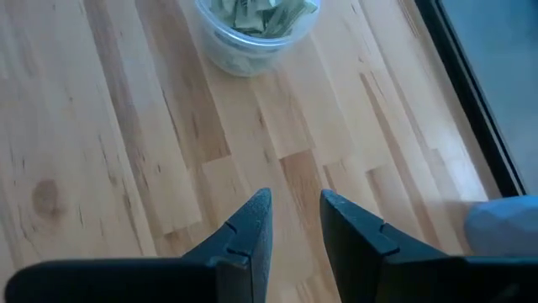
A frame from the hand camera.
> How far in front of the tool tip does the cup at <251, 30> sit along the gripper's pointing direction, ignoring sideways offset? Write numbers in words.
One hundred thirty-nine millimetres.
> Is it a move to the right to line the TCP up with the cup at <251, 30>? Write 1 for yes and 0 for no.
0
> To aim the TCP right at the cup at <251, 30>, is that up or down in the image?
Up.
